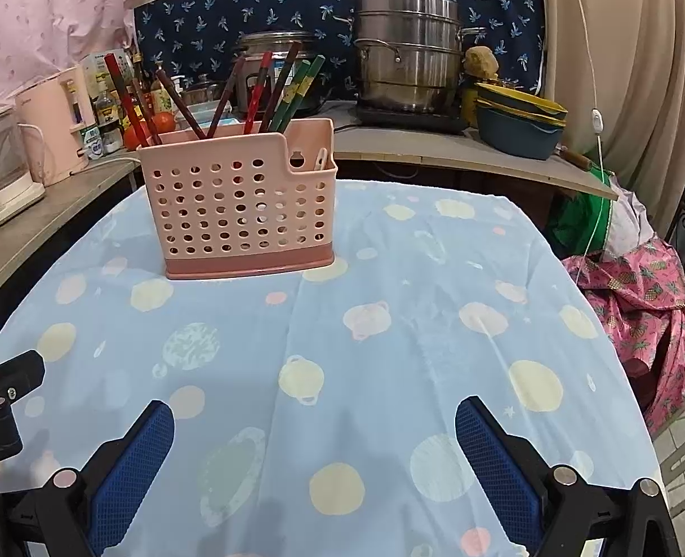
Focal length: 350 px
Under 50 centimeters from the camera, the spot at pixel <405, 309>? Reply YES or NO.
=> YES
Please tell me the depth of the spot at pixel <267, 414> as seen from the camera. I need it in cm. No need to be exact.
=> 23 centimeters
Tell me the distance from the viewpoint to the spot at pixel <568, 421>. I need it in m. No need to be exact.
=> 0.22 meters
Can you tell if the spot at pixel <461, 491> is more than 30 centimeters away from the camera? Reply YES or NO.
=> NO
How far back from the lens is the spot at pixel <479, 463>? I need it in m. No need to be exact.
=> 0.09 meters
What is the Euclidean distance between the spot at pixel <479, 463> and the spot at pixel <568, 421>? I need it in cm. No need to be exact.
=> 20 centimeters
